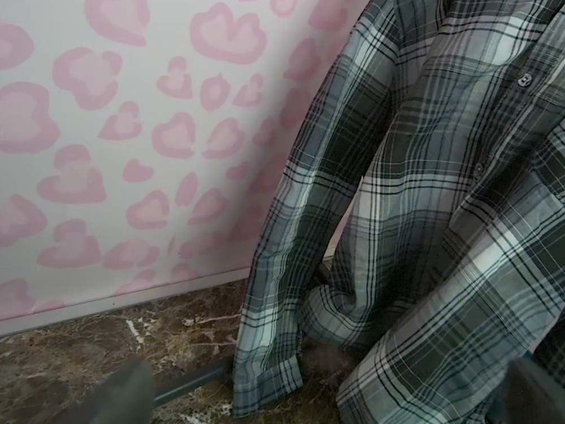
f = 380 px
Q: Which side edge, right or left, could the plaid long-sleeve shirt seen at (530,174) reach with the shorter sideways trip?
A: right
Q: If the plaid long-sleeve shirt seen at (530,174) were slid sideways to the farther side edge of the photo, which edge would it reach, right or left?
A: left
